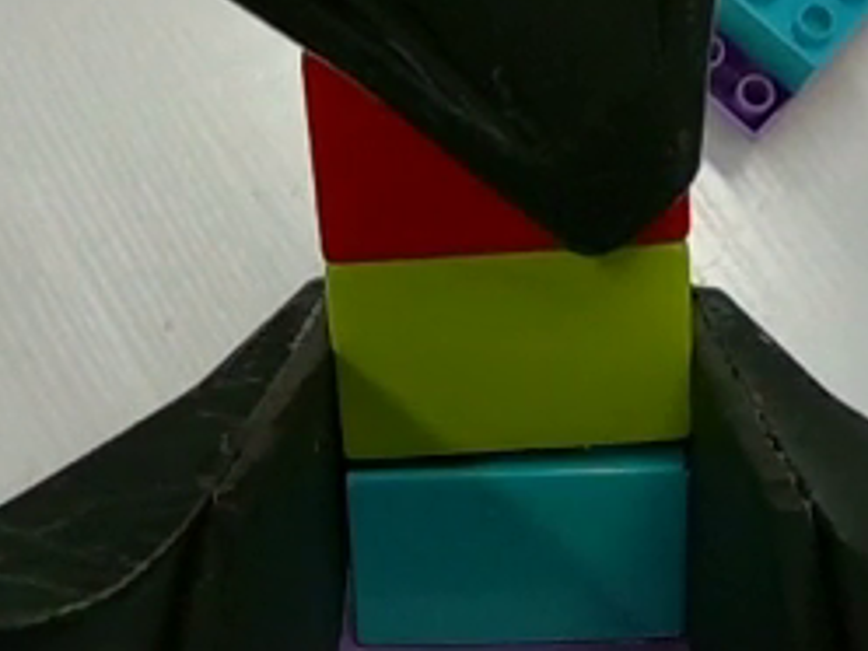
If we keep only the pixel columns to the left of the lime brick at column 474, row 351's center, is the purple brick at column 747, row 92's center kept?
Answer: no
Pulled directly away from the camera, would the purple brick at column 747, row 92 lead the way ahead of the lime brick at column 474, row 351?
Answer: yes
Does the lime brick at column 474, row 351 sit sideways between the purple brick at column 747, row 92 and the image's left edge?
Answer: yes
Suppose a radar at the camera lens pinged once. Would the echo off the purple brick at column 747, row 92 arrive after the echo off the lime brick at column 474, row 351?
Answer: yes
